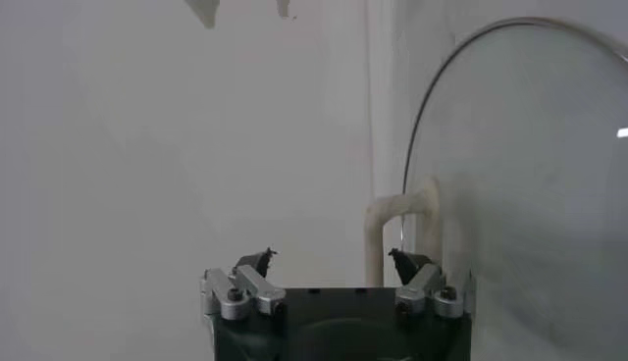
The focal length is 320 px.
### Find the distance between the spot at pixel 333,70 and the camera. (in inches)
21.7

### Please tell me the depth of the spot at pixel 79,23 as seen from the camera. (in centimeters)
51.7

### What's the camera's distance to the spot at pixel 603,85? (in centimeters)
12.4

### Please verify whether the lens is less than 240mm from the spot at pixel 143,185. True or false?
False

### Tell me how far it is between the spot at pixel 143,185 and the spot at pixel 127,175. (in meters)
0.031

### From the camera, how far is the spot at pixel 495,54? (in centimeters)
19.1

